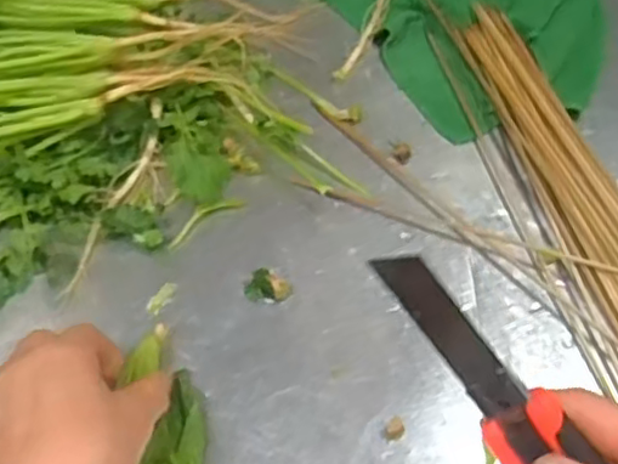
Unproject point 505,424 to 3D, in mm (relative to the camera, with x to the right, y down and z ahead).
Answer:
(73, 71, 261)

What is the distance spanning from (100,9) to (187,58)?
6.2cm

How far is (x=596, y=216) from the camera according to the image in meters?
0.442

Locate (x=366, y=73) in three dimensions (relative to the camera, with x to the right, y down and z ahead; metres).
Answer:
(0.042, -0.109, 0.521)

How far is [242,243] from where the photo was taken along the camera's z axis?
467 millimetres

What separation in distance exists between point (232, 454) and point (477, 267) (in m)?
0.184

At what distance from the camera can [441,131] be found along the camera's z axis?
0.499m

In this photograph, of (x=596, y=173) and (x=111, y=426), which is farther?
(x=596, y=173)

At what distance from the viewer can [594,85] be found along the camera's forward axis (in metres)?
0.511

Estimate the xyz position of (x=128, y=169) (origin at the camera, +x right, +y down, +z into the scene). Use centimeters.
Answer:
(-11.2, -3.8, 48.3)

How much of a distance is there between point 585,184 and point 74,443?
329 mm

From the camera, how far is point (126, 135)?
48.8cm

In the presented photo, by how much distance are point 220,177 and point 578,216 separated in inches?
8.94

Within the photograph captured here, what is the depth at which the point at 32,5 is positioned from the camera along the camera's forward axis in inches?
20.11

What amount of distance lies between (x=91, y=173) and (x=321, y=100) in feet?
0.514

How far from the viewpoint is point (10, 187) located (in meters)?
0.464

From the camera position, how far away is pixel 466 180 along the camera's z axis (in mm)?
477

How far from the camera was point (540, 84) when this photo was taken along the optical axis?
488mm

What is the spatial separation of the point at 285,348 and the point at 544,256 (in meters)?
0.168
